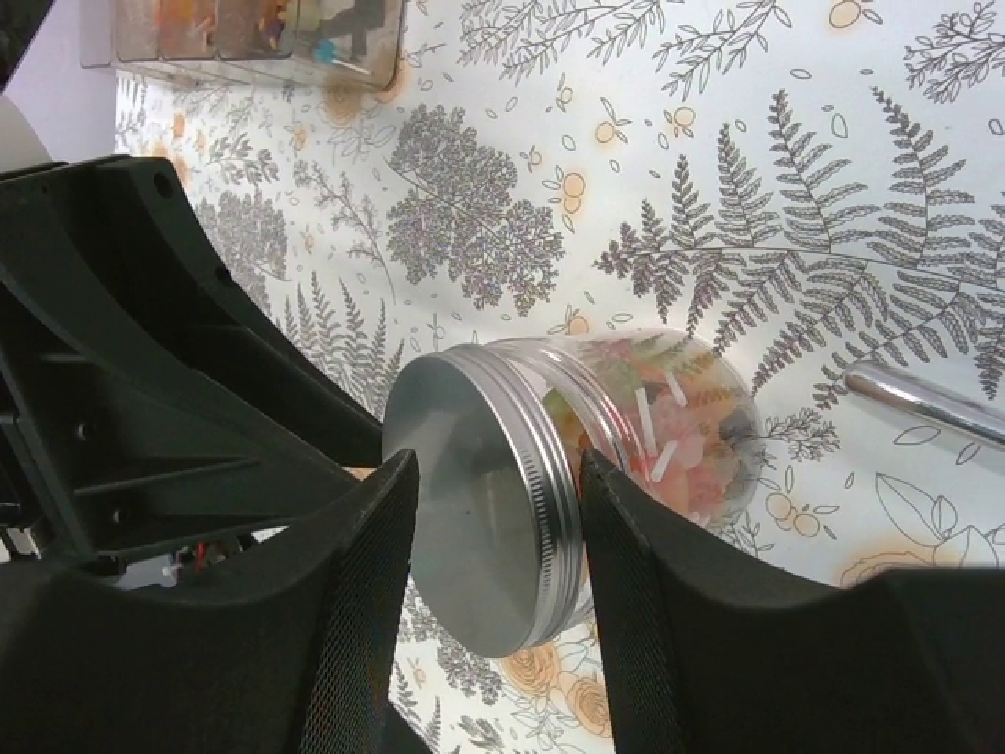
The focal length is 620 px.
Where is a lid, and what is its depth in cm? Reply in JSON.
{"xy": [497, 553], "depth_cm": 15.0}
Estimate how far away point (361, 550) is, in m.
0.093
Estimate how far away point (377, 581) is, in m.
0.102
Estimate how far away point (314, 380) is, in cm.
20.1
